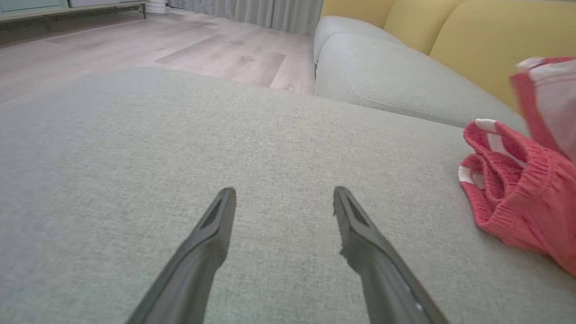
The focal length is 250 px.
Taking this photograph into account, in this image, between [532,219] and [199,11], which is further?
[199,11]

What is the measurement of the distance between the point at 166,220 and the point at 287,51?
245.0cm

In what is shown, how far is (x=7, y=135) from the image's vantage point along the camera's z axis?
204mm

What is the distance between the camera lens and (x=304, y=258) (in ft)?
0.502

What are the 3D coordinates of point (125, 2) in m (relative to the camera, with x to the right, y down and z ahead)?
(-1.406, -1.379, 2.103)

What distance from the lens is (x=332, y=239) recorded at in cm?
16.7

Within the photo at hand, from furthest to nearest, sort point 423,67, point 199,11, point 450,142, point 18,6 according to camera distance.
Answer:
point 199,11 → point 18,6 → point 423,67 → point 450,142

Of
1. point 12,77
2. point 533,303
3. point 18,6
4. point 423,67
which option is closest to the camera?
point 533,303

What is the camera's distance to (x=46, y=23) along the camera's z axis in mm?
1711

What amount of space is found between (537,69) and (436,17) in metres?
1.593

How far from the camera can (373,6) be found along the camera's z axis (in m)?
2.376

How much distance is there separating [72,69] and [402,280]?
5.423 feet

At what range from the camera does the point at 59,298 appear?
11.4 centimetres

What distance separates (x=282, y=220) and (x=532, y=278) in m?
0.186

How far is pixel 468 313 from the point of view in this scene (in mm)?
143

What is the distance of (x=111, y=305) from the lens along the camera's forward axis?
117 mm

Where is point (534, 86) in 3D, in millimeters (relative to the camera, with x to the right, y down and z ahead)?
(220, -68, 216)

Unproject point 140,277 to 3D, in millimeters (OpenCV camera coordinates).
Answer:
(-81, 63, 129)

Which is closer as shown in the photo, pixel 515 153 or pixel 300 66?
pixel 515 153

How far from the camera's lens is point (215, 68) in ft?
5.192

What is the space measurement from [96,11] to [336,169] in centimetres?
296.8

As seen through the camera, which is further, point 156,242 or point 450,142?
point 450,142

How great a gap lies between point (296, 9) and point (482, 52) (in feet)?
9.062
